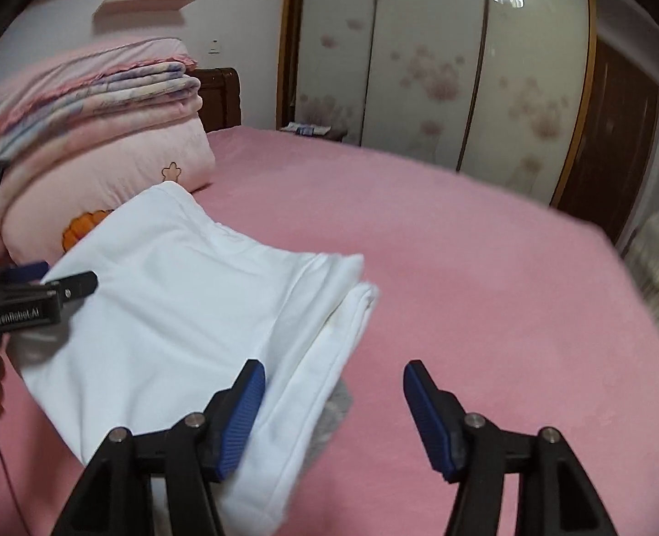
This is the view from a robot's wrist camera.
> How far does the camera sit from pixel (449, 131)? Give it in inches. No need to be exact. Digits only.
60
> Which would the camera see as farther away: pixel (150, 149) or pixel (438, 351)?
pixel (150, 149)
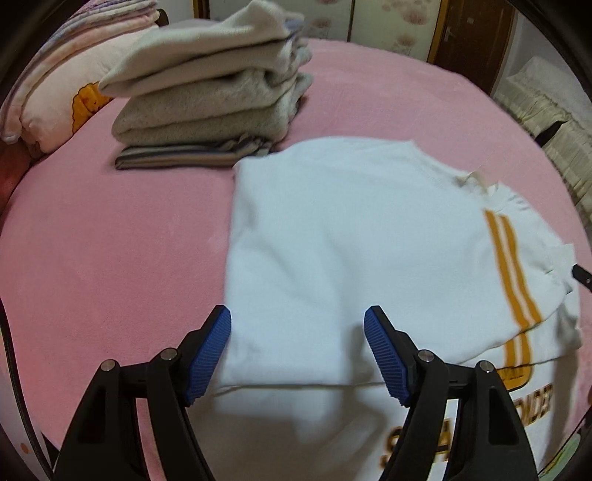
> How far does the camera sit from pixel (154, 248)? Give it in inches. No need to be exact. Digits only.
6
> Which would the camera see as farther away: pixel (362, 145) or pixel (127, 253)?
pixel (362, 145)
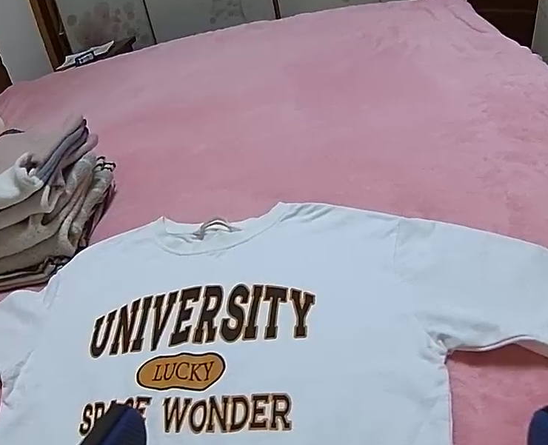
> How far does the camera sit from pixel (157, 69)? Give it in inches. No need to be exact. Digits only.
55
> Which would the camera see as farther away: pixel (355, 12) or pixel (355, 404)?
pixel (355, 12)
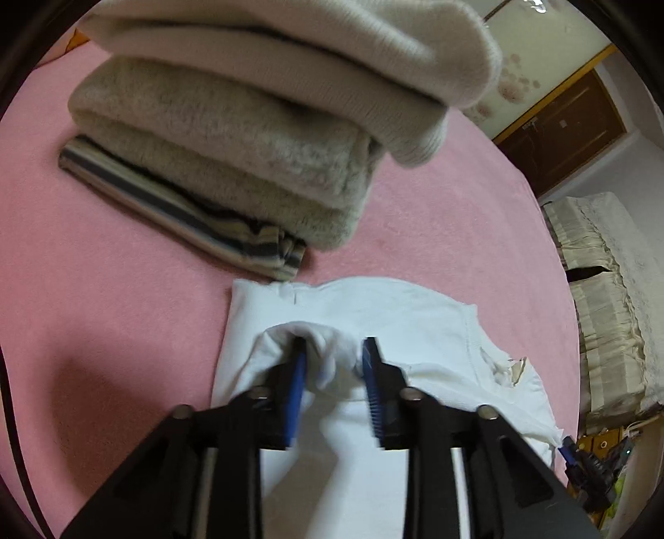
> How far does the camera sit from pixel (435, 364)? Give it in inches. No need to be exact. Digits only.
7
> Which would the camera see as farther away: pixel (238, 414) or pixel (164, 355)?
pixel (164, 355)
